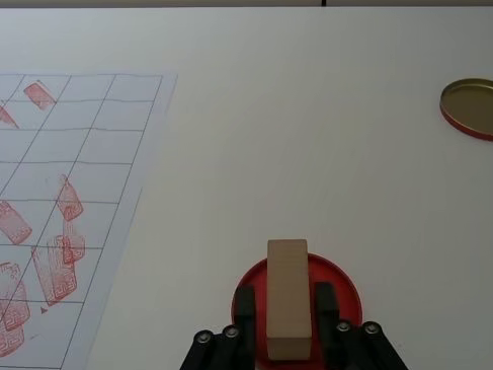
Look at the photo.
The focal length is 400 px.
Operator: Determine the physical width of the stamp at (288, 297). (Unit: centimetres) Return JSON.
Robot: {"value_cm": 1.7}
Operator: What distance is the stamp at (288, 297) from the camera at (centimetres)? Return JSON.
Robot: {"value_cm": 16.3}
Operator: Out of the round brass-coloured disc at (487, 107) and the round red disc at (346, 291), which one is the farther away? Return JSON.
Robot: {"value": "round brass-coloured disc"}
